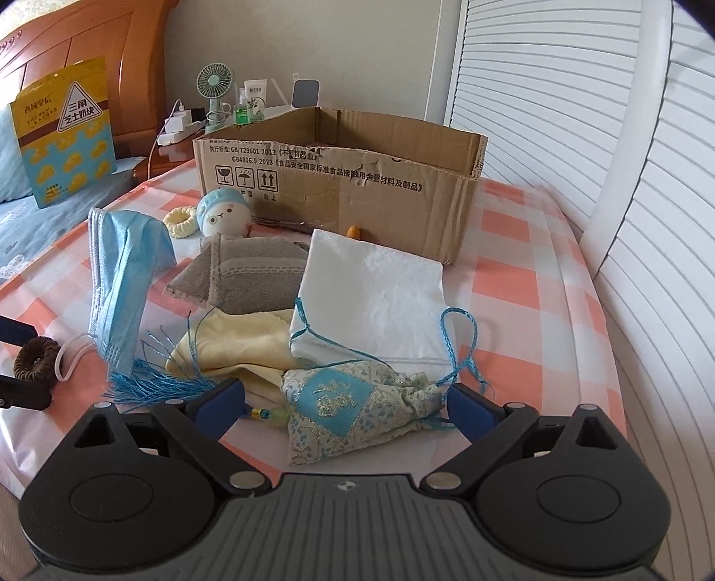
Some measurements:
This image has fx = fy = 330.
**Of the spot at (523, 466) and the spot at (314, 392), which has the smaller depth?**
spot at (523, 466)

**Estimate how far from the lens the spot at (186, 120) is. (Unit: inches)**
27.9

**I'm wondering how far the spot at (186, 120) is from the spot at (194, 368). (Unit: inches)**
33.2

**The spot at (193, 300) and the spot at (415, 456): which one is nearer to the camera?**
spot at (415, 456)

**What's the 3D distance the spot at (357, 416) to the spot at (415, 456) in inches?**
1.4

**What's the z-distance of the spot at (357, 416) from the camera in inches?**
5.4

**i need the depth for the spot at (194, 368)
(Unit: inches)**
5.9

